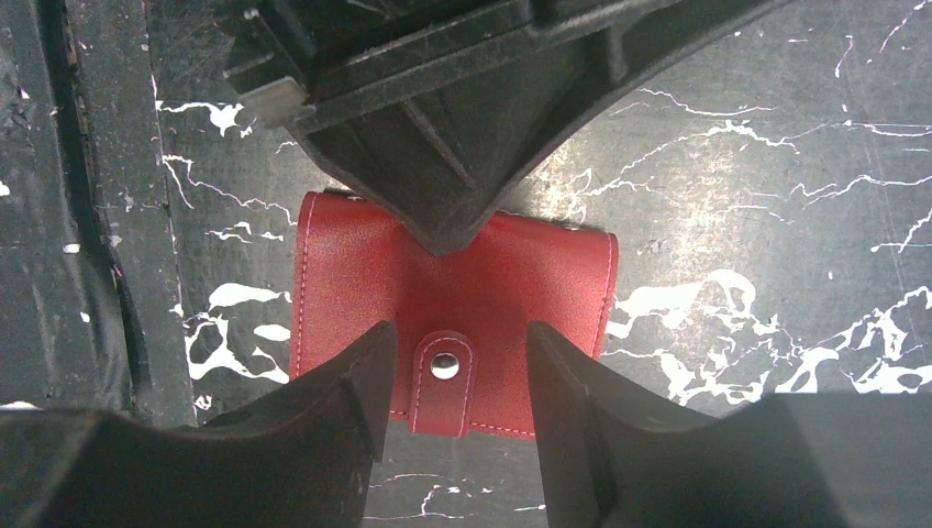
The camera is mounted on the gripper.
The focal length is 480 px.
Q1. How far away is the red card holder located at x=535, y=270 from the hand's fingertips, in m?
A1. 0.031

